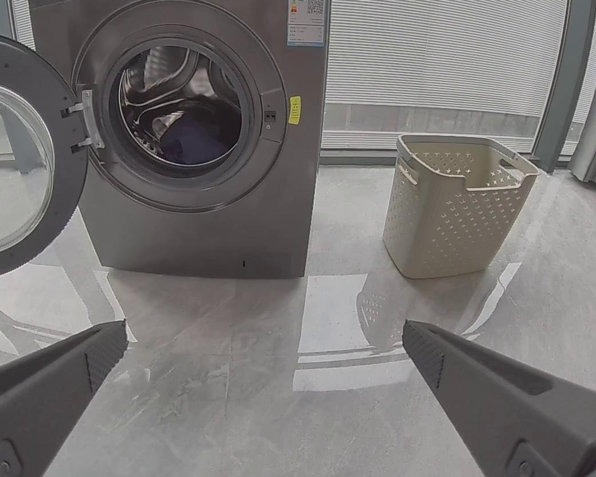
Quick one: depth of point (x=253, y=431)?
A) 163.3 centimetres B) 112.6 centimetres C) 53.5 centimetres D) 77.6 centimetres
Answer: C) 53.5 centimetres
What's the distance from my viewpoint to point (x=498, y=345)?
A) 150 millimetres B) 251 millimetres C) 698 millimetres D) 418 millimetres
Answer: C) 698 millimetres
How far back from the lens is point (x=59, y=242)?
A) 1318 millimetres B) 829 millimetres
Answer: B) 829 millimetres
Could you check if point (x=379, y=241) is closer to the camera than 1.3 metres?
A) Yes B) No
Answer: A) Yes
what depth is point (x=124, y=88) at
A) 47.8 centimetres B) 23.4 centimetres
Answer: A) 47.8 centimetres
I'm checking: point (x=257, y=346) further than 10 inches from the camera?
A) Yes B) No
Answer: A) Yes
